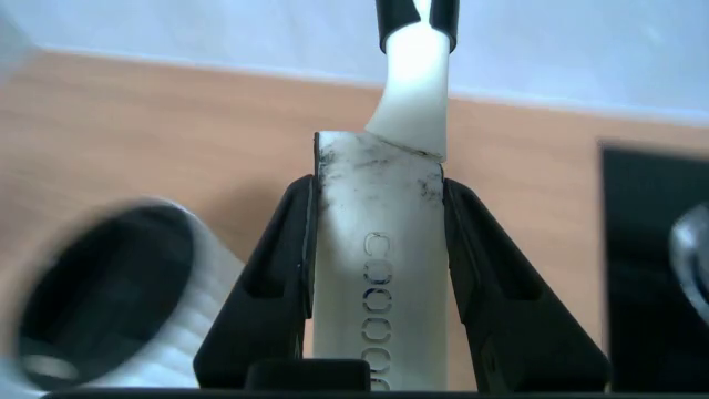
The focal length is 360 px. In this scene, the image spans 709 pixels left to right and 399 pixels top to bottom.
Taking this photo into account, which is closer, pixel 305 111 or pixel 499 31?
pixel 499 31

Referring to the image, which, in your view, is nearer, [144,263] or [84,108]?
[144,263]

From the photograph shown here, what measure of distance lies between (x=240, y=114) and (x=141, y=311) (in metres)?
0.527

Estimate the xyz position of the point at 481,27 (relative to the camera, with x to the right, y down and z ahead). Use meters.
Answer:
(0.186, -0.247, 0.521)

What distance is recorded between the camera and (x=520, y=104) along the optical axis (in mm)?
603

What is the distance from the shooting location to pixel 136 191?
630mm

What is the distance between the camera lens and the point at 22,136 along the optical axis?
0.779 metres

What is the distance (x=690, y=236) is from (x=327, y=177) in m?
0.546

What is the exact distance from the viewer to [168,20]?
71.1 cm

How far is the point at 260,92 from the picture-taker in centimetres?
75.0

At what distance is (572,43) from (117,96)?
0.905 m

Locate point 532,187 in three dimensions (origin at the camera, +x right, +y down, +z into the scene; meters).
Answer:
(0.265, -0.015, 0.534)

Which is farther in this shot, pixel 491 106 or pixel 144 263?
pixel 491 106

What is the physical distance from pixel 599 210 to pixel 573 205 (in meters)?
0.033

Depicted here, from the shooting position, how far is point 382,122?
0.129m

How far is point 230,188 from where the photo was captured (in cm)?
60.5

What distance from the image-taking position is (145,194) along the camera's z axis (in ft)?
2.007

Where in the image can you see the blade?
(380, 266)

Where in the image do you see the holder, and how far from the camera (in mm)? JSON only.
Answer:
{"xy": [122, 299], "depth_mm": 276}
